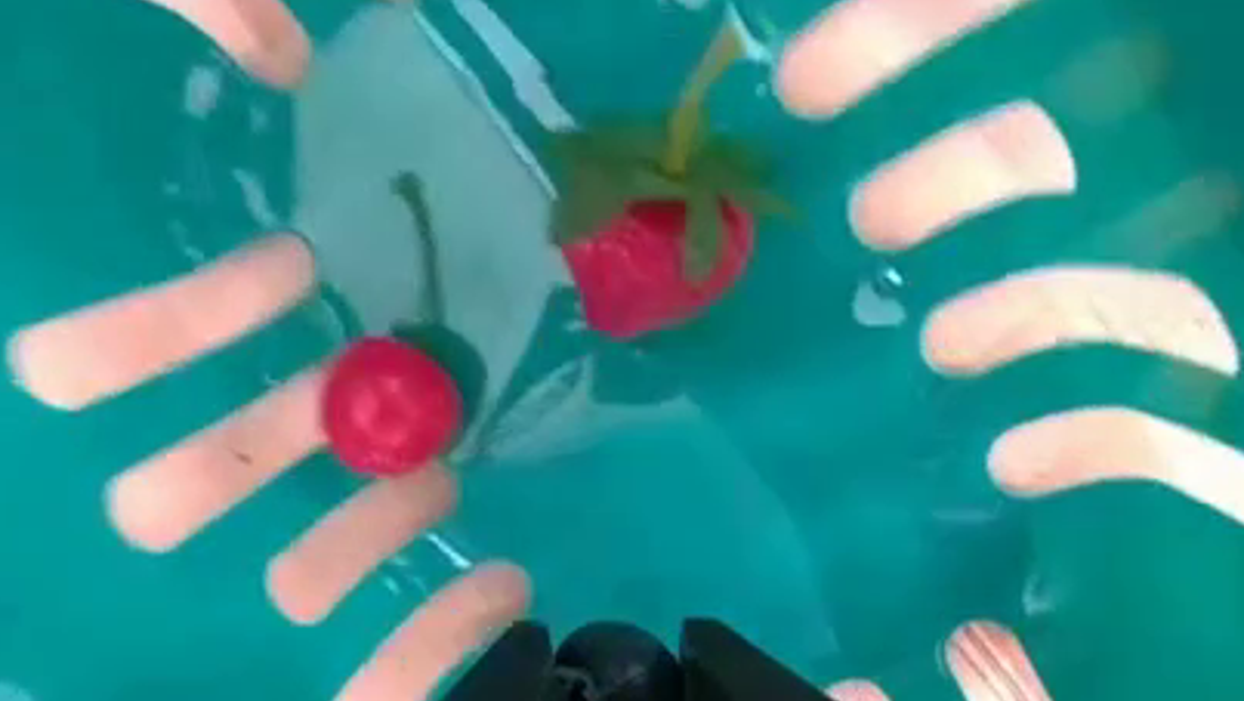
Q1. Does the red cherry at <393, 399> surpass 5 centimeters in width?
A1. No.

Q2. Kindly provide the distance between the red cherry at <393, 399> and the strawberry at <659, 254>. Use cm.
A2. ~5.6 centimeters.

